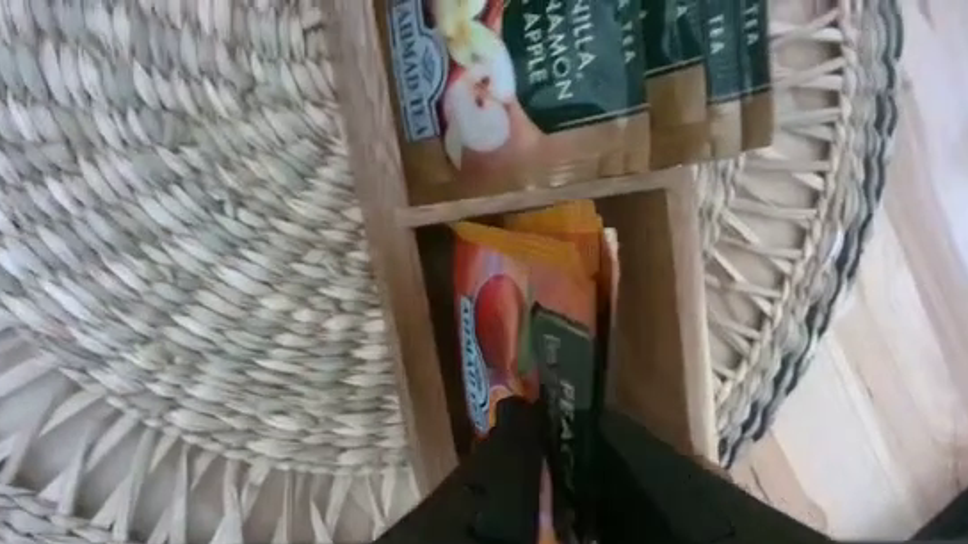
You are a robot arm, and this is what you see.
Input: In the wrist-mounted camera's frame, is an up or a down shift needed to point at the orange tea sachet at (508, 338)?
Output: up
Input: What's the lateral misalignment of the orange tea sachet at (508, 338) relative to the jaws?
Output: 1.0 centimeters left
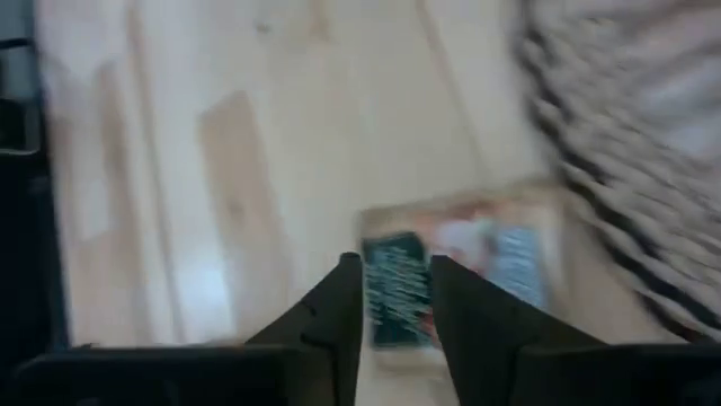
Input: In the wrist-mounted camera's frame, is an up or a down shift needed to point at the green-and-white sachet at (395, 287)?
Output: down
